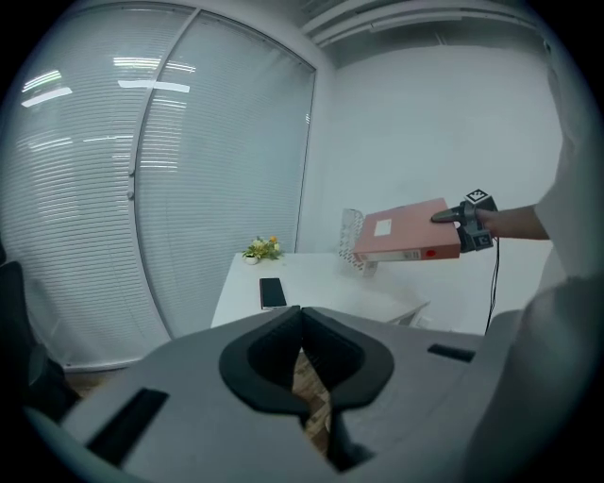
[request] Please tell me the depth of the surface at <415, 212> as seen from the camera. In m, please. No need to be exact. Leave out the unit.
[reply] 0.39
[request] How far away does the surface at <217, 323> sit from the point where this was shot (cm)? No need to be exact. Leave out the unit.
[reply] 31
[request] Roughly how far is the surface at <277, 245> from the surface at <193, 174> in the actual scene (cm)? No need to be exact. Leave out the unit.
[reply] 61
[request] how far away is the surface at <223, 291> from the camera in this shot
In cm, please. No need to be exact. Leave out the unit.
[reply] 43
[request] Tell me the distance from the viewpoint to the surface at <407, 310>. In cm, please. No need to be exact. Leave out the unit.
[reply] 42
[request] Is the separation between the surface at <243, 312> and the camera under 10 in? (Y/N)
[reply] N.
